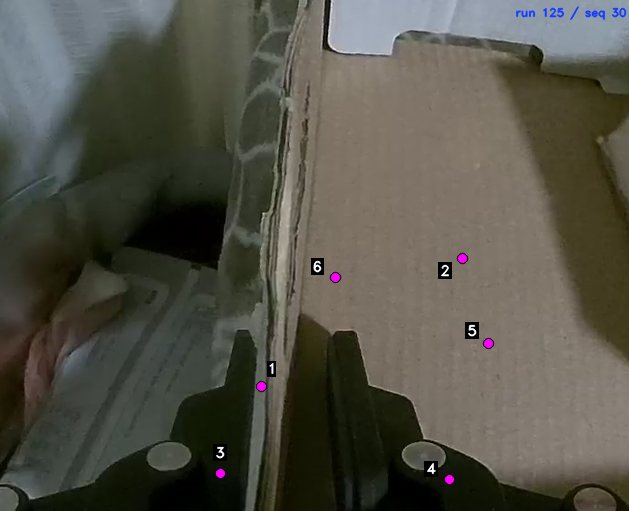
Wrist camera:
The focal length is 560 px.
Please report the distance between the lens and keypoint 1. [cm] Somewhere near 8.2 centimeters.
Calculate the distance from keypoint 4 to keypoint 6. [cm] Estimated: 7.4 centimeters.
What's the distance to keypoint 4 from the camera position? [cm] It's 7.5 centimeters away.
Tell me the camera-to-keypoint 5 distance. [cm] 13.9 centimeters.
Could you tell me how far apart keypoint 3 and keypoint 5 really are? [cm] Looks like 8.6 centimeters.
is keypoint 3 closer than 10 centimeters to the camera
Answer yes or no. yes
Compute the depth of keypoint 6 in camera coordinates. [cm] It's 14.2 centimeters away.
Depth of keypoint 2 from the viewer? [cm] 14.9 centimeters or so.
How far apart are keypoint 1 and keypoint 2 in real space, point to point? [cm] Straight line: 8.4 centimeters.
